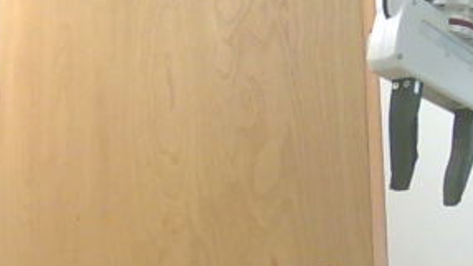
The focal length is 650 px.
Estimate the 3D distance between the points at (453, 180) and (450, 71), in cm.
11.0
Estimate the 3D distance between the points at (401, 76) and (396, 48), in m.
0.036
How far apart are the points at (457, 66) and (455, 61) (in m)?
0.005
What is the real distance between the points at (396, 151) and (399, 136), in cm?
1.4
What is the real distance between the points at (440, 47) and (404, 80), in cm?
5.7
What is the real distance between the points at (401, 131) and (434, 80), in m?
0.060
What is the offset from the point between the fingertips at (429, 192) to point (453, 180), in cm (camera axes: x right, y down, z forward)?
3.4, -1.3, 2.6
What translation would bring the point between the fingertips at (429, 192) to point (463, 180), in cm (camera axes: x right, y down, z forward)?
4.1, -1.2, 1.8
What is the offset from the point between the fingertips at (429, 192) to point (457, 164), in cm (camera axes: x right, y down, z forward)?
3.7, -3.0, 2.6
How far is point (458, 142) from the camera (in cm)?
66.1
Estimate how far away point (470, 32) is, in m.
0.624
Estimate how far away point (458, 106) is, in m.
0.678
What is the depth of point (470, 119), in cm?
65.9
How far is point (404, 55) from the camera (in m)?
0.579
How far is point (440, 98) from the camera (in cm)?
66.5
